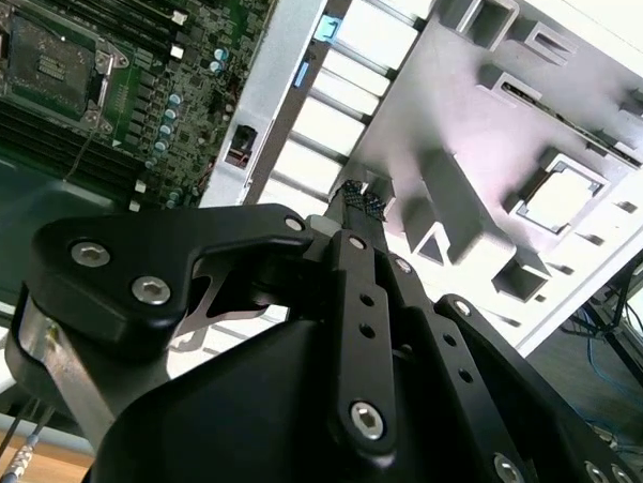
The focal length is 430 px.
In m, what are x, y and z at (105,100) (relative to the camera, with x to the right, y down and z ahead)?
(-0.166, -0.109, 0.323)

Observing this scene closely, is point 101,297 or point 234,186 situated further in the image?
point 234,186

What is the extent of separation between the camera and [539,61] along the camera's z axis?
317 millimetres

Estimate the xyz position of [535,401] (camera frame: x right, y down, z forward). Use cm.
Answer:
(4.7, 3.5, 9.2)

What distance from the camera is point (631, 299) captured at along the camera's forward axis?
4.298ft

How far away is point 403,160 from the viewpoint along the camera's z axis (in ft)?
1.189

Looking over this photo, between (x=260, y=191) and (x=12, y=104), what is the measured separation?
203mm

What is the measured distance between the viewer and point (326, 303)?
9.6cm

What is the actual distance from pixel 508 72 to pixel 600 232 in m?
0.189

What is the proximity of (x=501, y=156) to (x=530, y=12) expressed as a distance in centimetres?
10.8

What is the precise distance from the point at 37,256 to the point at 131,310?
0.019 metres

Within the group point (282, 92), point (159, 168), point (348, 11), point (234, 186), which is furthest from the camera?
point (159, 168)

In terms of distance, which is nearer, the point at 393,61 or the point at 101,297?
the point at 101,297

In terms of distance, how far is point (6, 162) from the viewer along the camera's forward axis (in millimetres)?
347

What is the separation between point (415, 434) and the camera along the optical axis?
7.5cm

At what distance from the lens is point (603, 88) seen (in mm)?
325

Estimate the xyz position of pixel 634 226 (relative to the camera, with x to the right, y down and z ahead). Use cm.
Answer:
(29.5, -1.4, 39.7)

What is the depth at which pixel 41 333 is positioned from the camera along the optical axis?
0.076 metres

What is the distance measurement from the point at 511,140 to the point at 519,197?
1.98 inches

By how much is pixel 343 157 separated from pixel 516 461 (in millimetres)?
320

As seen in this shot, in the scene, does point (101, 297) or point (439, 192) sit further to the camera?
point (439, 192)

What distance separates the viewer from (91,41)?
303mm

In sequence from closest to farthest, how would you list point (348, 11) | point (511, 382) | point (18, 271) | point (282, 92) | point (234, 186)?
1. point (511, 382)
2. point (282, 92)
3. point (234, 186)
4. point (18, 271)
5. point (348, 11)
